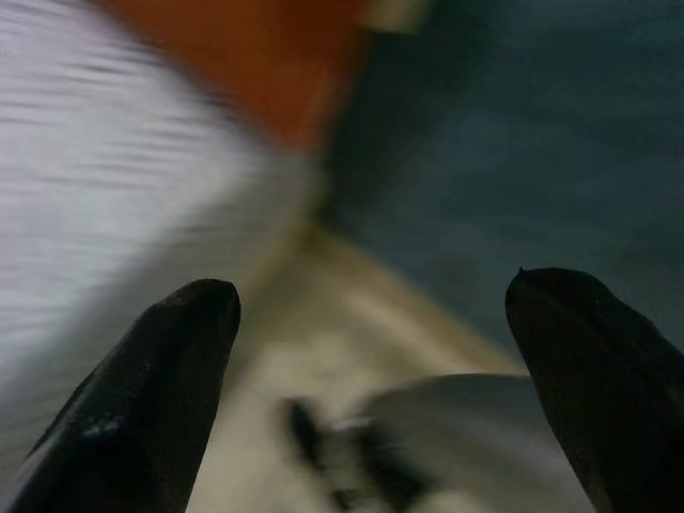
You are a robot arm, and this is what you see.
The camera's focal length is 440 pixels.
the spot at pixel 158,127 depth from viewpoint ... 31.7 centimeters
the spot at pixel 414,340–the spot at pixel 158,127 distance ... 67.6 centimeters
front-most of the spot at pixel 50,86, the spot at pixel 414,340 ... the spot at pixel 50,86
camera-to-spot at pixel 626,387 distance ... 6.3 centimeters
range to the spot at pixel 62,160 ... 27.4 centimeters
